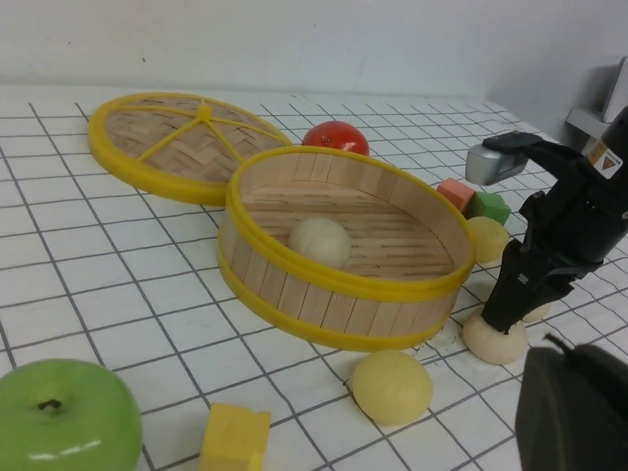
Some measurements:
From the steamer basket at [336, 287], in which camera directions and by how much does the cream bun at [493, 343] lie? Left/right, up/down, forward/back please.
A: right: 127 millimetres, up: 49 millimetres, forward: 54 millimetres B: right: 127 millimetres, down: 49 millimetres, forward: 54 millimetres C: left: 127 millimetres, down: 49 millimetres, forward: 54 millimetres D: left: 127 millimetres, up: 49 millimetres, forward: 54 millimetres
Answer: B
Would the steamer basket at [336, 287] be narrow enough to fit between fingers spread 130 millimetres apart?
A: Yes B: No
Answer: B
